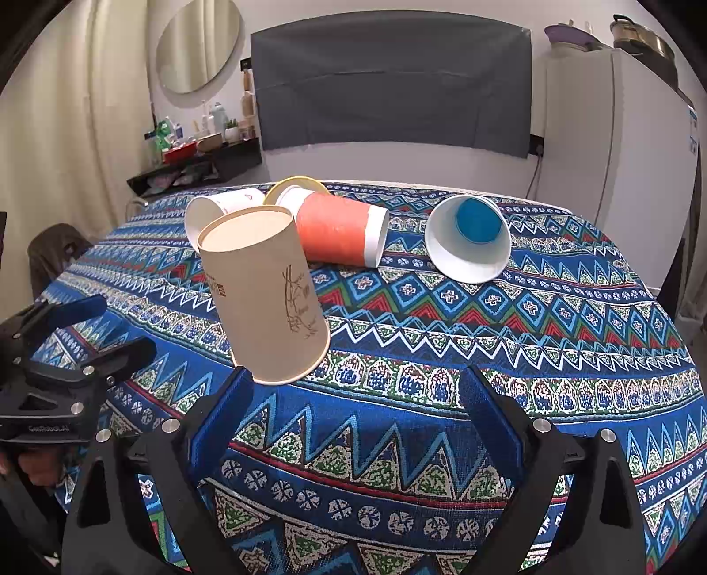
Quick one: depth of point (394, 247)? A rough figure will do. I'd say 27 cm.
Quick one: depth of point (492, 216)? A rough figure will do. I'd say 24 cm.
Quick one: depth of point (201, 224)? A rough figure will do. I'd say 27 cm.
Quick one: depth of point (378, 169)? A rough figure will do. I'd say 105 cm.
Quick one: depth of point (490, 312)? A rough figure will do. I'd say 19 cm.
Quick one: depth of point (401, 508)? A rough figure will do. I'd say 9 cm.
